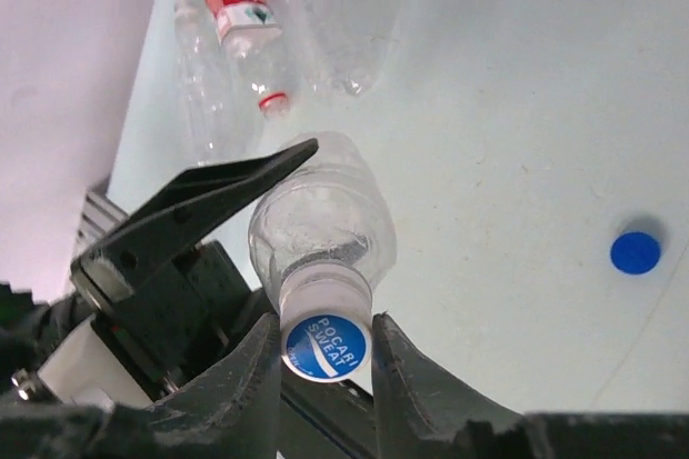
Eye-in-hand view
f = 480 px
**Setting something down next to the blue cap at 635,250 but not between the blue cap at 635,250 and the bottle at 251,39, which side of the blue cap at 635,250 should it go, left or right?**
right

**Is it wrong to say that the blue cap at 635,250 sits left of the bottle at 251,39 from the camera's point of view?**
yes

**In a depth image where larger numbers mean farther from the camera, which would have the smaller value, the blue cap at 635,250 or the bottle at 251,39?**
the blue cap

**If someone said the bottle at 251,39 is nearer the camera than the blue cap at 635,250, would they be right or wrong?**
wrong

